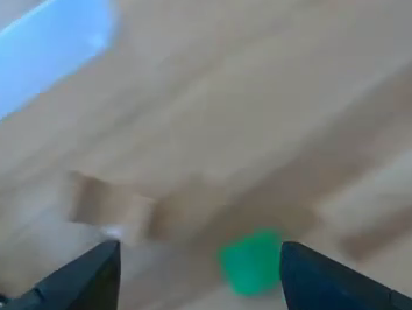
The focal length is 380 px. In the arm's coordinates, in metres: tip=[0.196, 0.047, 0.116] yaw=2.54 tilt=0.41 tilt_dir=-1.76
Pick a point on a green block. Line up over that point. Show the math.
Green block: at (249, 261)
Spot straight below the gripper: (226, 230)
Offset right in the picture ≈ 0.014 m
Offset up in the picture ≈ -0.018 m
Picture right, in the arm's axes = (cos(yaw), sin(yaw)) = (cos(2.54), sin(2.54)) = (-0.824, 0.566)
Picture up, in the arm's axes = (-sin(yaw), cos(yaw)) = (-0.566, -0.824)
Move = offset right × picture right + offset up × picture up = 0.014 × (-0.824, 0.566) + (-0.018) × (-0.566, -0.824) = (-0.001, 0.023) m
Goal = tip + move = (0.196, 0.047) + (-0.001, 0.023) = (0.195, 0.070) m
Length of the move = √((-0.001)² + 0.023²) = 0.023 m
Already lined up (within 0.02 m)? 0.023 ≥ 0.02, so no
